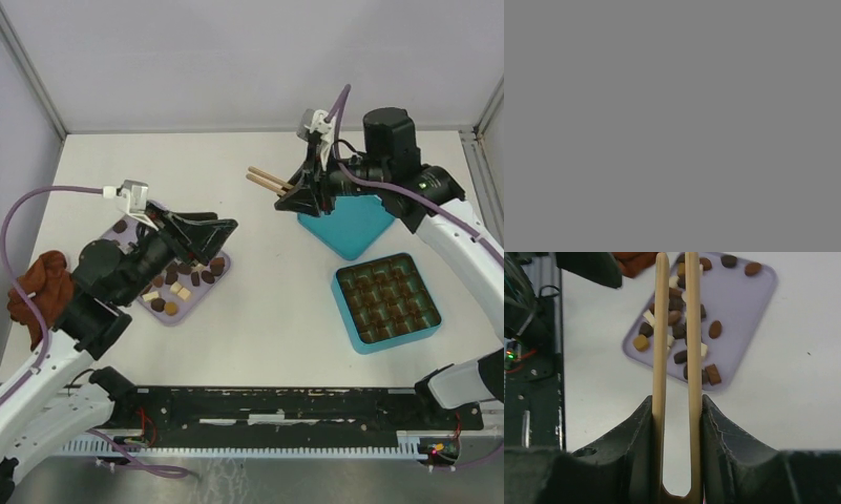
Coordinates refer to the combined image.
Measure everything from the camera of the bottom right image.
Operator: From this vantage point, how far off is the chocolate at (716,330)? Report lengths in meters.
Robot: 0.510 m.
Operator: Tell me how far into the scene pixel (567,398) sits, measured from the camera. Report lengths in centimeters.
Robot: 52.0 cm.
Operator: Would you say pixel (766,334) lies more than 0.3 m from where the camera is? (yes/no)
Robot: Yes.
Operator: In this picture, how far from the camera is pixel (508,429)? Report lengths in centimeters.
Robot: 51.0 cm.
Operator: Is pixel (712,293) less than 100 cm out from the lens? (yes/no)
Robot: Yes.
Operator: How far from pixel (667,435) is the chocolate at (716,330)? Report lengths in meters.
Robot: 0.214 m.
